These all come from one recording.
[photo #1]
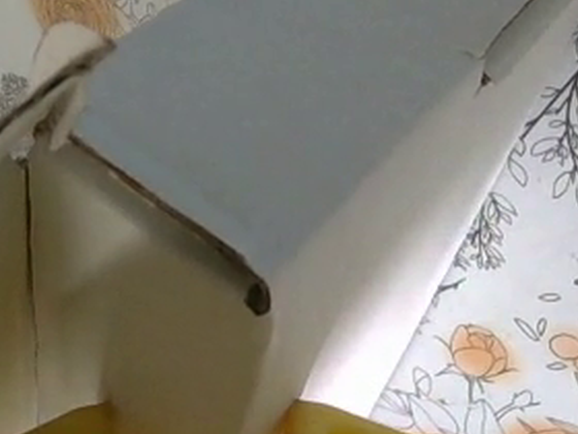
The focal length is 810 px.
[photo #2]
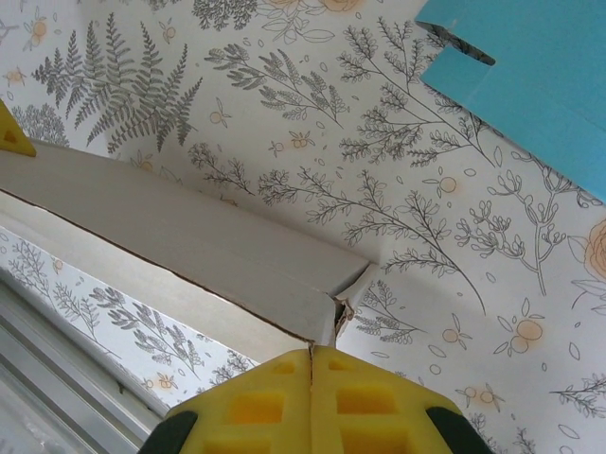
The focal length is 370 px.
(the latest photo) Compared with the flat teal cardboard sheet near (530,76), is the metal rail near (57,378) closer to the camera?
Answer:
Nope.
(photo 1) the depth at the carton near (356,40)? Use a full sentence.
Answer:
The image puts the carton near (356,40) at a depth of 3.5 inches.
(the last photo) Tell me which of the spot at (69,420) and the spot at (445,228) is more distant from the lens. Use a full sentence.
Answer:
Of the two, the spot at (69,420) and the spot at (445,228), the farther is the spot at (69,420).
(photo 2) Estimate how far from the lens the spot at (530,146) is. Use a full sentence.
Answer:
In camera coordinates, the spot at (530,146) has a depth of 7.5 inches.
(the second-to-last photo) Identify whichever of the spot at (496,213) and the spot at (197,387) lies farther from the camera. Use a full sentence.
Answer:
Comparing how far the spot at (496,213) and the spot at (197,387) are from the camera, the farther is the spot at (496,213).
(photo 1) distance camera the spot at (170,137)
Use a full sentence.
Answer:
Seen from the camera, the spot at (170,137) lies at a depth of 2.8 inches.
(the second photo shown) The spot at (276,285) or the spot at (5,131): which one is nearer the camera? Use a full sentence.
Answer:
Between the spot at (276,285) and the spot at (5,131), the one closer to the camera is the spot at (276,285).
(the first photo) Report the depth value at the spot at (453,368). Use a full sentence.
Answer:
The depth of the spot at (453,368) is 9.5 inches.
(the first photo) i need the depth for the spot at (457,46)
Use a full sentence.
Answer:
The distance from the camera to the spot at (457,46) comes out to 3.6 inches.
